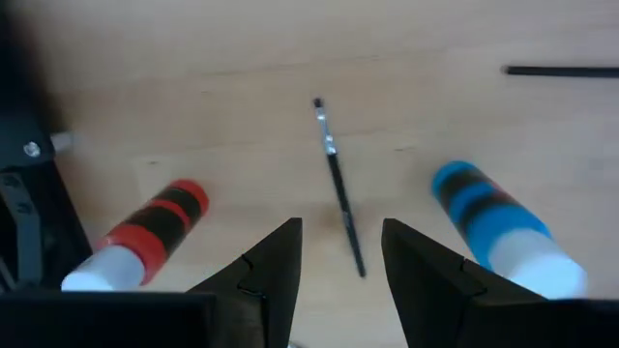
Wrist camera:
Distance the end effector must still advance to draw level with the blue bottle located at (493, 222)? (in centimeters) 3.2 centimeters.
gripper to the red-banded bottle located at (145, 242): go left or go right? Left.
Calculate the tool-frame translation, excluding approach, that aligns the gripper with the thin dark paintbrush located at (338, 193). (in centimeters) Right: 0.8 centimeters and down: 3.1 centimeters.
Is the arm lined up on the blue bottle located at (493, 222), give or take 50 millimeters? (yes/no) No.
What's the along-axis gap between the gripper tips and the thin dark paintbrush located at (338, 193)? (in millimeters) 106 millimeters.
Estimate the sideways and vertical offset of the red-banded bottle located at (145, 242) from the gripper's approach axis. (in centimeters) Left: 9.8 centimeters and down: 3.3 centimeters.
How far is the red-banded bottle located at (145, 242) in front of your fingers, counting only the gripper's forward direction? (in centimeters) 4.5 centimeters.
